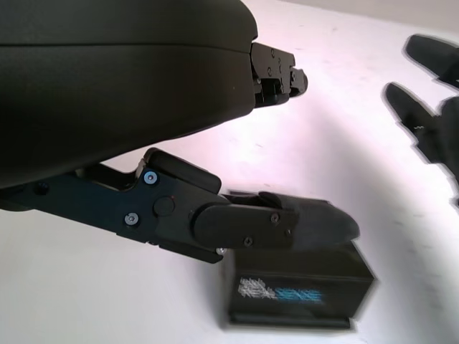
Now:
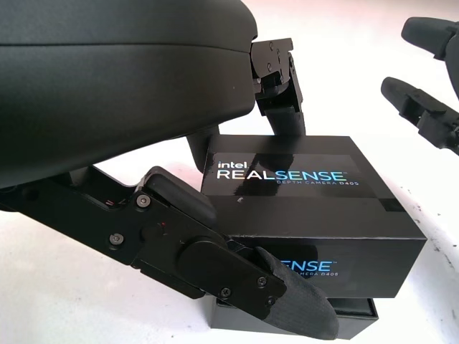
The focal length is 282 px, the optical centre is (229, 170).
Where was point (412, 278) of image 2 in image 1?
[387, 278]
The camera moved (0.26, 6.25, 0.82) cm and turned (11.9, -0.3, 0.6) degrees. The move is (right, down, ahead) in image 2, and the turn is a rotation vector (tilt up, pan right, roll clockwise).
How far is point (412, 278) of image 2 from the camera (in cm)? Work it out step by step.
In image 1: (387, 278)
Lens distortion: small
With the camera's turn undone = (387, 278) rotated by (-11.9, 0.3, -0.6) degrees = (408, 351)
Disparity in y = 351 − 278 = 73 px
Pixels from centre = 351 − 170 = 181 px
Depth = (focal length × move down − pixels from centre × move ahead) / disparity = (282 × 6.25 − 181 × 0.82) / 73 = (1762.5 − 148.42) / 73 = 1614.08 / 73 = 22.1 cm
